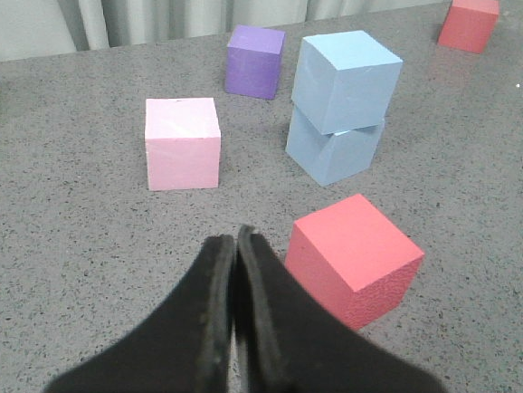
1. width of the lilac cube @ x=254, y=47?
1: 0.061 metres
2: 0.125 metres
1
